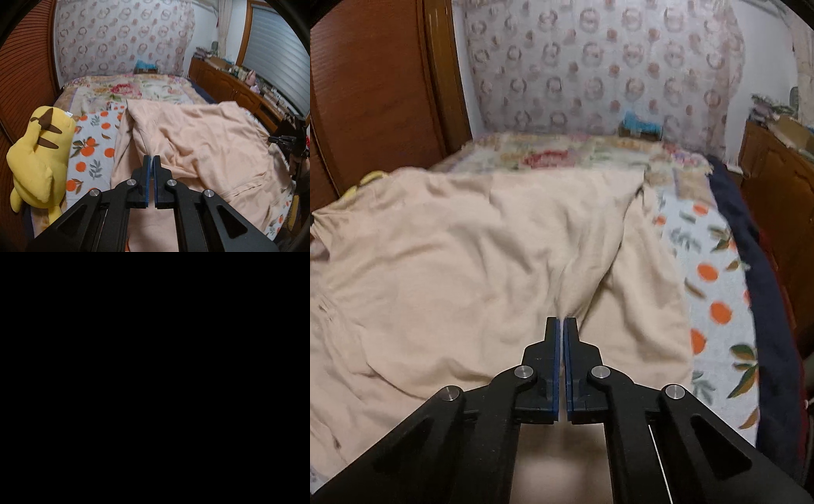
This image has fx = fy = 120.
Can you tell me whether the wooden sideboard located at <238, 93> or pixel <211, 65> is closer to the camera? wooden sideboard located at <238, 93>
Please report the distance between the lens and the peach-coloured garment located at <203, 143>. (in inches) Roughly is fine. Digits only. 8
So how far away from us is the orange-print sheet located at <93, 139> in this picture? (in inches) Roughly is fine. Digits only. 8
So how far away from us is the floral blanket located at <131, 91> in this picture? (in inches) Roughly is fine. Digits only. 37
Range to pixel <230, 182>? (in inches) Roughly is fine. Digits only. 7
Looking at this photo, what's the depth of pixel <207, 73>? (in inches) Roughly is fine. Digits only. 63
Tell me if pixel <65, 122> is farther away than pixel <180, 89>. Write 1 for yes and 0 for no. 0
Which of pixel <196, 138> and pixel <163, 175> is the camera farther from? pixel <196, 138>
